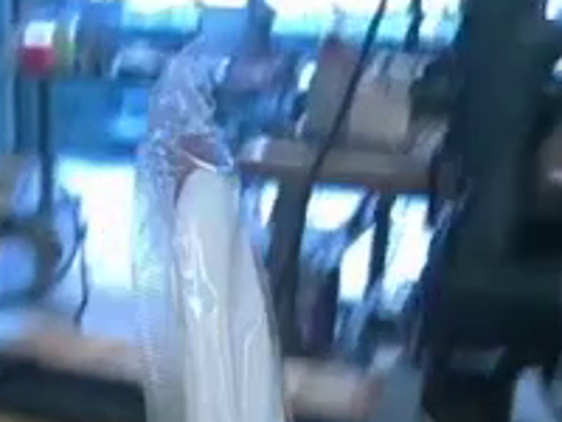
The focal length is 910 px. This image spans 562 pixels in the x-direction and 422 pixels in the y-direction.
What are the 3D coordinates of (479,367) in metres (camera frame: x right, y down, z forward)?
(0.114, 0.091, 0.538)

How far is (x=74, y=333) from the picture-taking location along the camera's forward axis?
31.17 inches

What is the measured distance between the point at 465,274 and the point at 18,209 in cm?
311.8

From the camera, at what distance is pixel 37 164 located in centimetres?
368.4

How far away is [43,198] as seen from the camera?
3560 millimetres

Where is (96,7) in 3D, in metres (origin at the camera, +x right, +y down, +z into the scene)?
(-0.934, -1.014, 4.653)

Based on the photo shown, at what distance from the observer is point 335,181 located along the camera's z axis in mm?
1914

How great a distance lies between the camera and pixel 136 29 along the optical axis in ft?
15.19

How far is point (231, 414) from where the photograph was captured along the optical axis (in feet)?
0.40

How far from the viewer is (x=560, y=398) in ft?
1.89

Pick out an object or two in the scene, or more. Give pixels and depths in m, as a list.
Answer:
- wrapped brush (209, 299): 0.130 m

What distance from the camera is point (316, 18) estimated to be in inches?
176.26

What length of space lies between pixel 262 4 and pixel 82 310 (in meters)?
1.86
